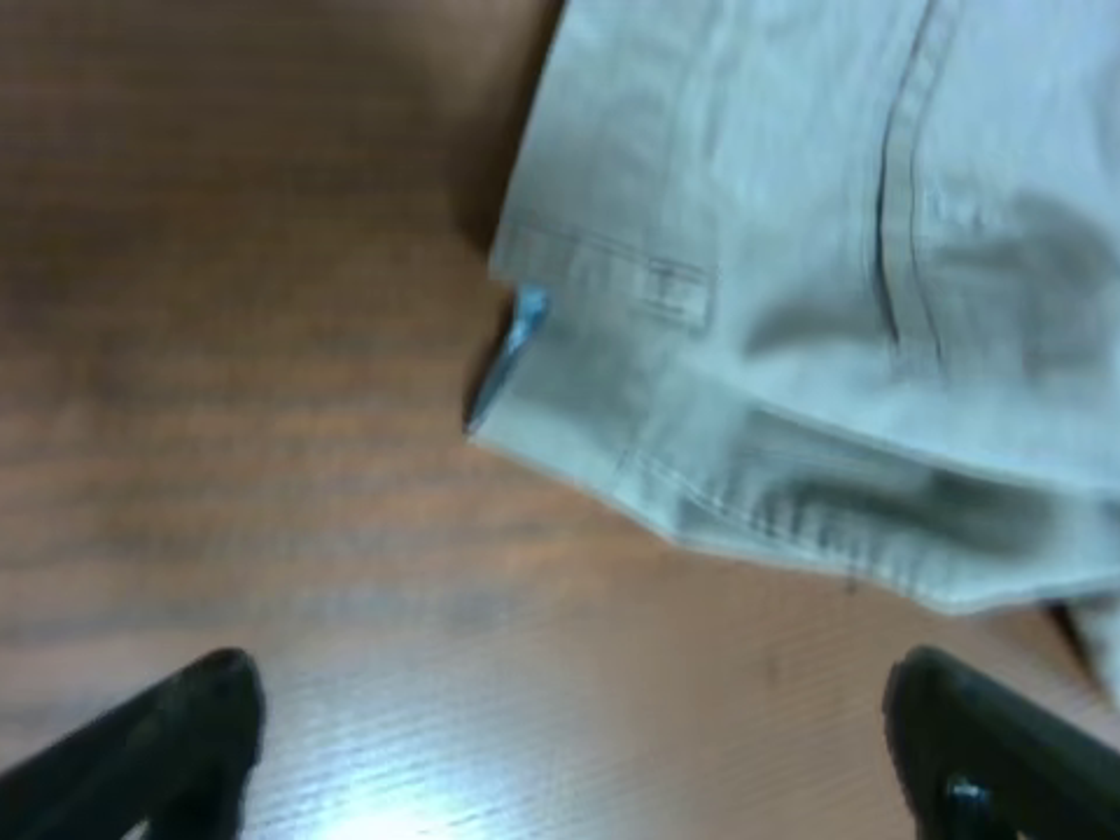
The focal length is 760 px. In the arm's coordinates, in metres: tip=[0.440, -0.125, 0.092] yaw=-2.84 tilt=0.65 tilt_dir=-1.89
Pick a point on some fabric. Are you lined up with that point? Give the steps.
Fabric: pixel (904, 234)
Where the gripper would land if it went straight down: (410, 576)
Error right in the picture ≈ 0.142 m
Error up in the picture ≈ 0.098 m
Picture right, in the arm's axes = (cos(yaw), sin(yaw)) = (cos(-2.84), sin(-2.84)) = (-0.955, -0.297)
Picture up, in the arm's axes = (-sin(yaw), cos(yaw)) = (0.297, -0.955)
Move = error right × picture right + error up × picture up = 0.142 × (-0.955, -0.297) + 0.098 × (0.297, -0.955) = (-0.107, -0.136) m
Target = tip + move = (0.440, -0.125) + (-0.107, -0.136) = (0.333, -0.261) m
Length of the move = √((-0.107)² + (-0.136)²) = 0.173 m
Lined up (within 0.02 m)? 0.173 ≥ 0.02, so no
